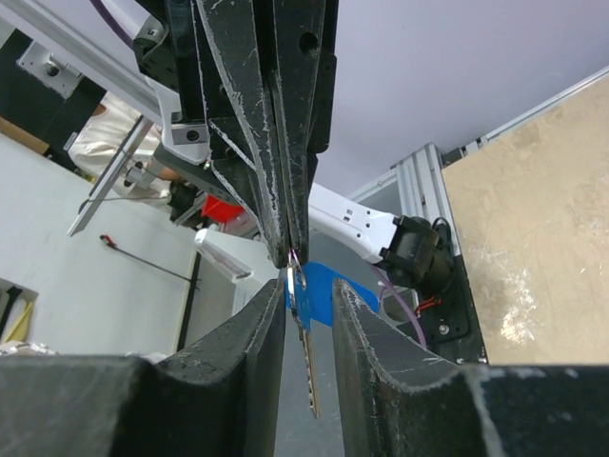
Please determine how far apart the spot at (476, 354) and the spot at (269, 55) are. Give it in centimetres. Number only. 52.1
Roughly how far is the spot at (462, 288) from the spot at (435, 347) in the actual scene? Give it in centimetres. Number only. 9.6
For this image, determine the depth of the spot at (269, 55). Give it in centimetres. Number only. 15.5
